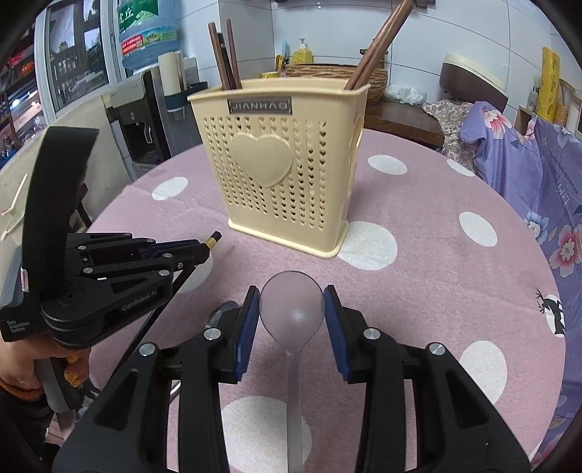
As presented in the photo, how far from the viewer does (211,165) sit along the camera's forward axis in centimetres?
19.9

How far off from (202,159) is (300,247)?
0.308 metres

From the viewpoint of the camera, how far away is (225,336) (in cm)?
7.8

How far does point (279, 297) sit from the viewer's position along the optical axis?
11.7cm

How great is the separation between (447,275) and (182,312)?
0.266m

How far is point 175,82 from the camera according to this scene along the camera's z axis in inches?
22.36

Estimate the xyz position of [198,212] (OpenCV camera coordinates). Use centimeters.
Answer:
(-12.6, -3.0, 28.4)

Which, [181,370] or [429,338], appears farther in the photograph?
[429,338]

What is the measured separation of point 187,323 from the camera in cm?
17.4

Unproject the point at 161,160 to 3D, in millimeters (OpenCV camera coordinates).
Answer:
(-553, -318, 797)

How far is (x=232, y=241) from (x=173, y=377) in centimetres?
18.9

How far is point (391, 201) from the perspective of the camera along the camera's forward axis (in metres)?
0.278

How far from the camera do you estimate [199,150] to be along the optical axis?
0.442 metres

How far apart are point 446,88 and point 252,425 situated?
1.058m

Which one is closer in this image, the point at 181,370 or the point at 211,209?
the point at 181,370

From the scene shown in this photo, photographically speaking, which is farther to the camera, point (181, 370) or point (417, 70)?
point (417, 70)

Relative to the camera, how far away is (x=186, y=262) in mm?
157

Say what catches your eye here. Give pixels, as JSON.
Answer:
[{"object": "water dispenser", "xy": [142, 120]}, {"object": "clear plastic spoon", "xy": [292, 309]}]
